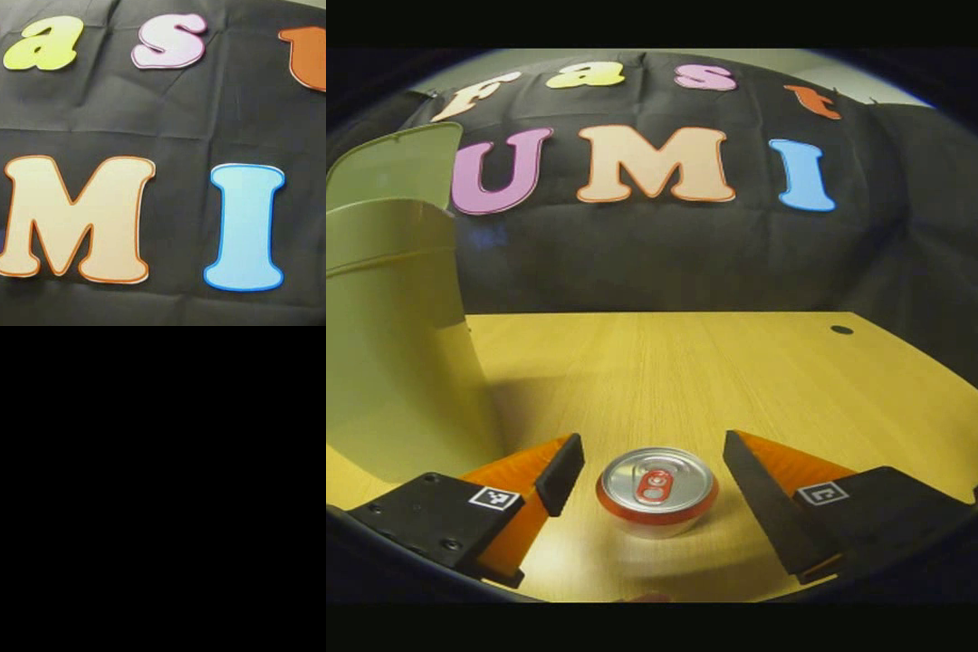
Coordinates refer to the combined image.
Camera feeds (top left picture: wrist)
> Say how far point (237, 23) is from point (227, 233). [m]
approx. 0.661 m
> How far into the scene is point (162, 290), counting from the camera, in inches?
approx. 25.1 in
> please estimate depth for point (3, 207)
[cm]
approx. 75.3 cm
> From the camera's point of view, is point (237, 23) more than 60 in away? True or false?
false
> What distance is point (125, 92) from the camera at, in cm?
approx. 84.2 cm
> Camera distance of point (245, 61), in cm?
approx. 84.3 cm
